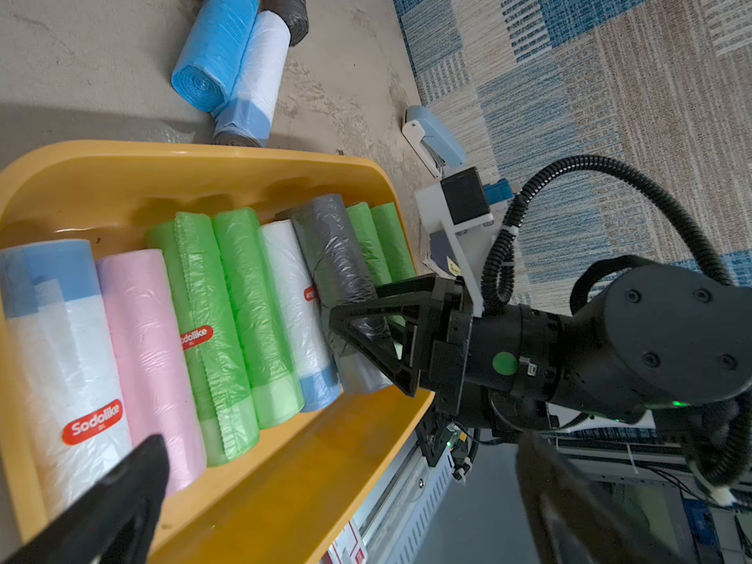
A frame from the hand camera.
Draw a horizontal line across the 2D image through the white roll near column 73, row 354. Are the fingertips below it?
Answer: Yes.
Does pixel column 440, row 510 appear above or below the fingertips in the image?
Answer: In the image, pixel column 440, row 510 is below the fingertips.
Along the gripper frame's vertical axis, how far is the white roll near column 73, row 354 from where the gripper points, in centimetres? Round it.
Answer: Move 3 cm down.
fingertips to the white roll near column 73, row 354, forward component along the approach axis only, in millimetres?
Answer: The white roll near column 73, row 354: 66 mm.
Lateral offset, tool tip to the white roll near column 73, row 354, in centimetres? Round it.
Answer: My estimate is 13 cm to the left.
